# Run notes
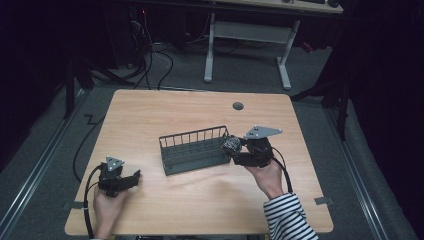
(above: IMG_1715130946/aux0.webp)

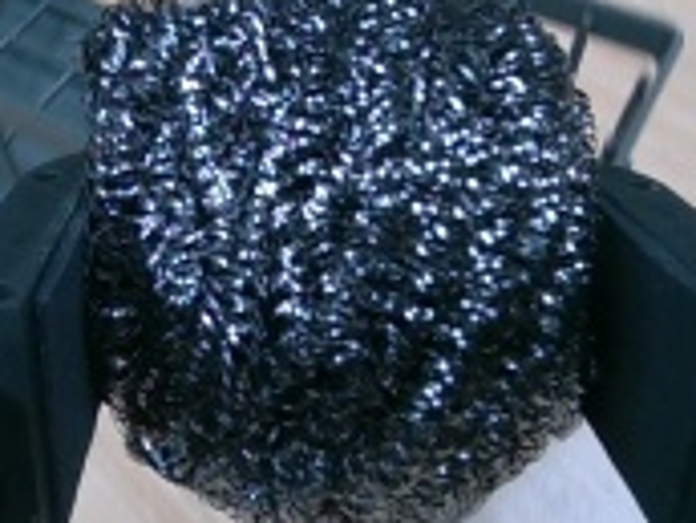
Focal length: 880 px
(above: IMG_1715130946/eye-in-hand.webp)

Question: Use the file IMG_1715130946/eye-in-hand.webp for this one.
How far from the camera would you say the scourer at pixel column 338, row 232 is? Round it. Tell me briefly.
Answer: Close to 8 cm.

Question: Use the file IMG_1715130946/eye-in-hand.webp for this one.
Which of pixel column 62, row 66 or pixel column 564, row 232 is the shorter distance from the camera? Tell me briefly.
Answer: I'd say pixel column 564, row 232.

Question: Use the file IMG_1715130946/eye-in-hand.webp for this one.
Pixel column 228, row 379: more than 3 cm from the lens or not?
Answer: yes

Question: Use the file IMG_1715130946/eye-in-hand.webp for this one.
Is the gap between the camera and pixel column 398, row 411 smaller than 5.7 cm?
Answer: no

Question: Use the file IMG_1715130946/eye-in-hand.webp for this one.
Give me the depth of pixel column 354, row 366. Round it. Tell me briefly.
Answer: Maybe 8 cm.

